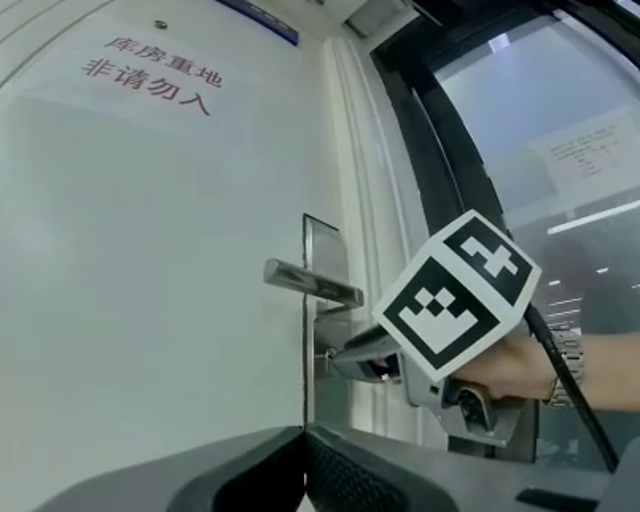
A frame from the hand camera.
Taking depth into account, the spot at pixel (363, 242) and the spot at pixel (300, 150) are 18.4 cm apart.
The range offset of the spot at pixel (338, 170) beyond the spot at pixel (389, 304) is 30.1 cm.
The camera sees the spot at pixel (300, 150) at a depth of 39.5 cm.
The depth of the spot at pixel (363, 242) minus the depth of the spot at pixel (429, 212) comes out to -26.2 cm.
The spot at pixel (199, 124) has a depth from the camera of 27.7 cm.
